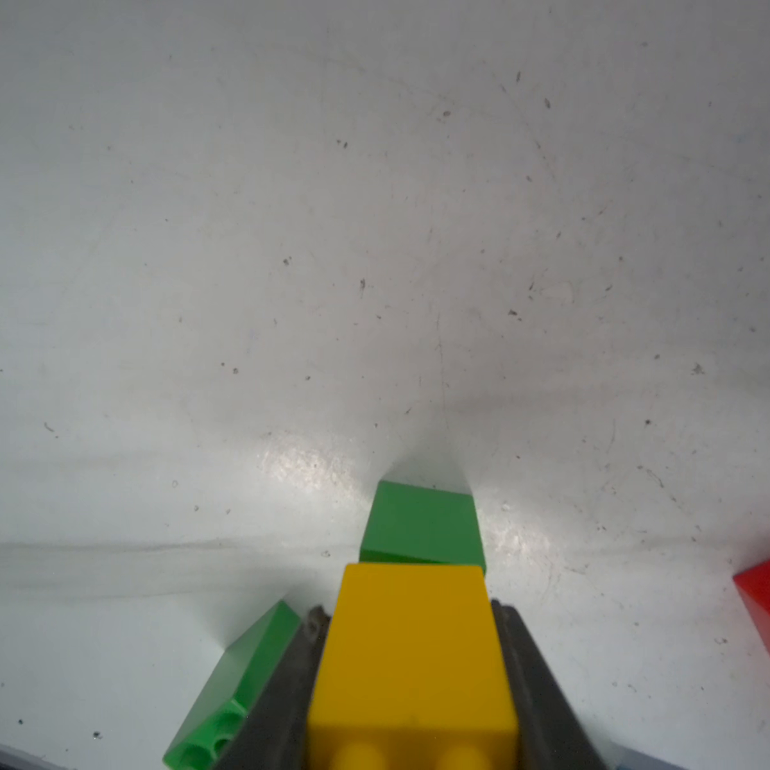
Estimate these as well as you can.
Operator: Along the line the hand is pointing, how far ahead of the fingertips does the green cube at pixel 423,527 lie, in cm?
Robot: Approximately 3.0 centimeters.
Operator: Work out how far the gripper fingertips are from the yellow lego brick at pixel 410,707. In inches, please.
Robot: approx 1.2 inches
